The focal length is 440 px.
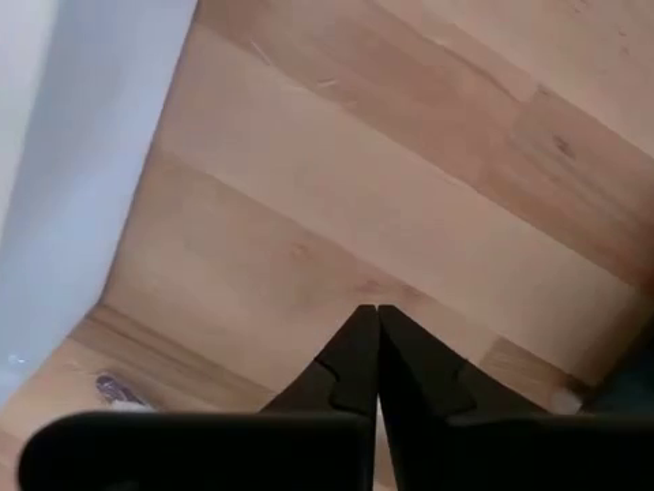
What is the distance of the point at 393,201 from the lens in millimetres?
163

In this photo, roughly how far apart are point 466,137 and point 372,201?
0.040 meters

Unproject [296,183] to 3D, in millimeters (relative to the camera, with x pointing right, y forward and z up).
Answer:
(-11, 162, 22)

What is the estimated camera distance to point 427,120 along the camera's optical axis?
15.6 centimetres

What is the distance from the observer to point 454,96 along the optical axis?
0.504 feet

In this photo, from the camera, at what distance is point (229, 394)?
184 millimetres

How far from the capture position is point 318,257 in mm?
169

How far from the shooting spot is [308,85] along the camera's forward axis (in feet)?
0.503

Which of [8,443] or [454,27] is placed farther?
[8,443]

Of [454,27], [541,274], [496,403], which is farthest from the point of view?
[541,274]

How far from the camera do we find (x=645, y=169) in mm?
160

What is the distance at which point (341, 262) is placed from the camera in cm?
16.9

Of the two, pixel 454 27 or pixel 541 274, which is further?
pixel 541 274

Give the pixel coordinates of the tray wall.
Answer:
(23, 205)

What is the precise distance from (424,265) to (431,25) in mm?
84

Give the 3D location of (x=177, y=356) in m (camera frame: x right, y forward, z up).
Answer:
(-0.060, 0.180, -0.045)

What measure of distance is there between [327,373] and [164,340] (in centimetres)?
12.8

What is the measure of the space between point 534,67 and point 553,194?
46 millimetres
